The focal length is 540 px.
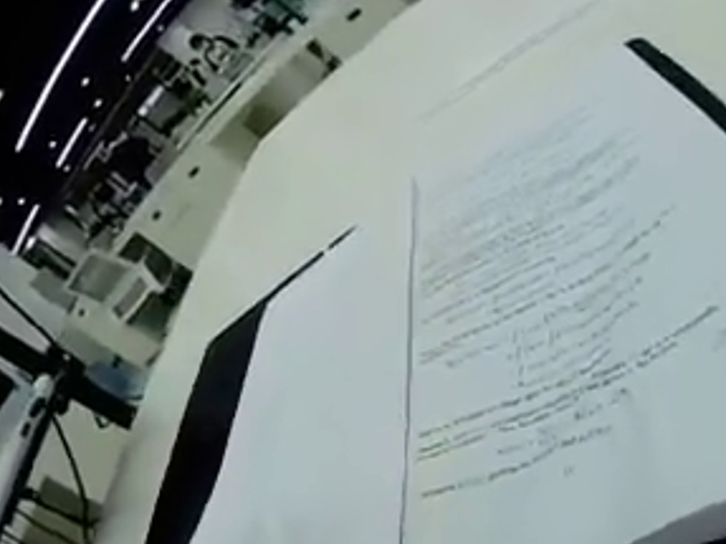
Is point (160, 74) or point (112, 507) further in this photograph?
point (160, 74)

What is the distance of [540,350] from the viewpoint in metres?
0.201

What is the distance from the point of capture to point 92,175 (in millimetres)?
5117

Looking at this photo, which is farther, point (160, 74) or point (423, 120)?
point (160, 74)

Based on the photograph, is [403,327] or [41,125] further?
[41,125]

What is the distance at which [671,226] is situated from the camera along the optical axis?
18.8 cm

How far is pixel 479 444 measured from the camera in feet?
0.632

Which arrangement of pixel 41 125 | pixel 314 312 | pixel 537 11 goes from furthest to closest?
pixel 41 125 → pixel 537 11 → pixel 314 312

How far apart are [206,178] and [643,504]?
2.712 metres

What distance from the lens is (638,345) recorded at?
167 millimetres

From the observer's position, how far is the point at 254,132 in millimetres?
3061

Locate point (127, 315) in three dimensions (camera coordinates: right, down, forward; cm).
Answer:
(-151.6, 23.4, 321.8)

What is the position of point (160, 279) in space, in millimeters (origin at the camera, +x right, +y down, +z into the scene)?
(-1235, 14, 3127)

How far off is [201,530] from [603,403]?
27.8cm

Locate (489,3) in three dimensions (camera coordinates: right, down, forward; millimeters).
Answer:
(162, -348, 608)

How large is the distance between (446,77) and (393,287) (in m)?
0.306

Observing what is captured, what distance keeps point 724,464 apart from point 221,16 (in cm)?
669.5

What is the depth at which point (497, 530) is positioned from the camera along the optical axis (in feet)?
0.525

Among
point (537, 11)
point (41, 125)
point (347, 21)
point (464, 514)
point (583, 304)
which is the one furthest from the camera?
point (41, 125)

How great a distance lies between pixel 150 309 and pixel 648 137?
11.327 feet

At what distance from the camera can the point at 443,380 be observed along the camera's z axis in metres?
0.232

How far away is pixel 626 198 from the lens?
0.714ft

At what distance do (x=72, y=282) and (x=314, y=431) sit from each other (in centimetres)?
343.8
